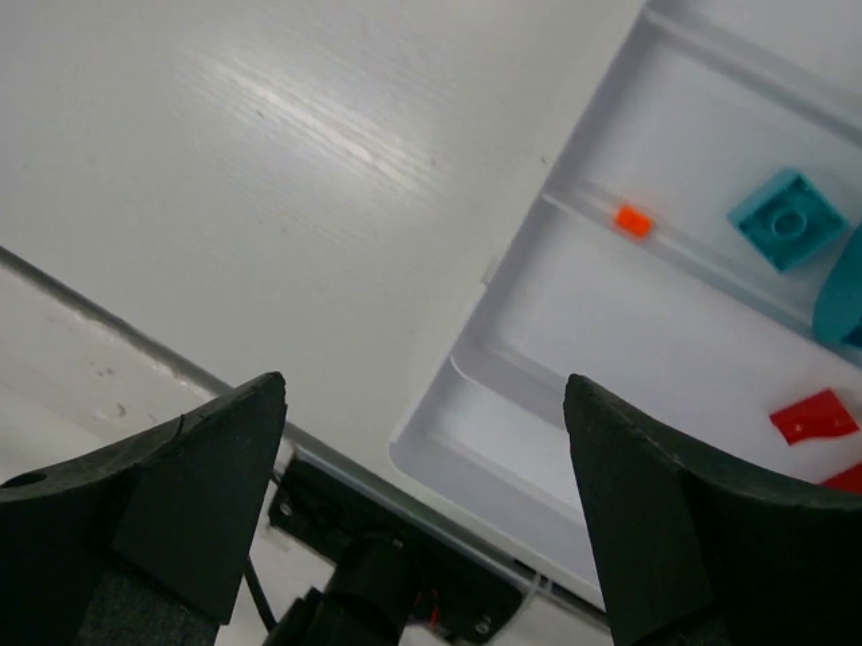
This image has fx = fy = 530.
Determine whether the square teal-blue brick at (788, 220) is positioned to the right of the gripper in the frame. Format: JSON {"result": true}
Along the approach direction, how far must the gripper still advance to reach the square teal-blue brick at (788, 220)? Give it in mm. Format: JSON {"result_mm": 96}
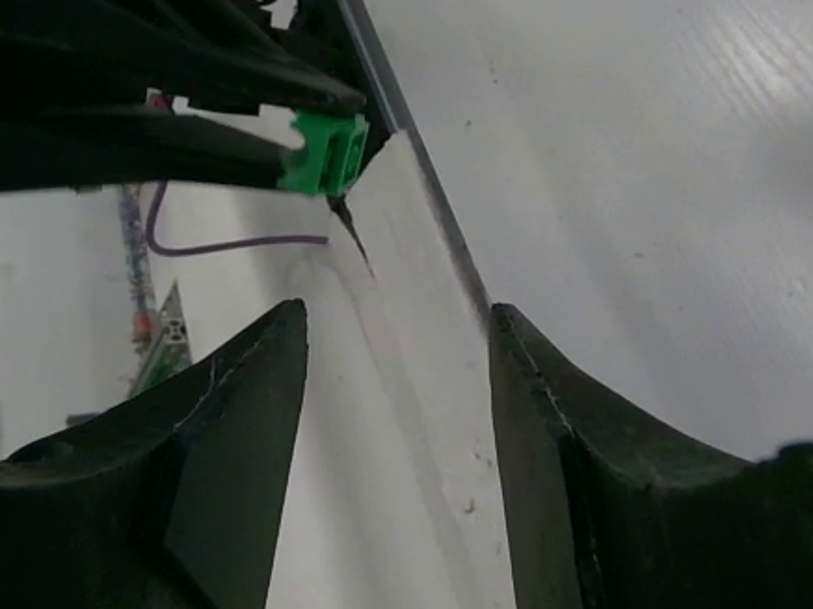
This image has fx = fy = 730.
Determine whether the green lego at (324, 151) is positioned to the right of the gripper in the frame. Format: JSON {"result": false}
Along the approach direction, how far must the gripper still advance to reach the green lego at (324, 151)? Give it in mm. Format: JSON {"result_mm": 43}
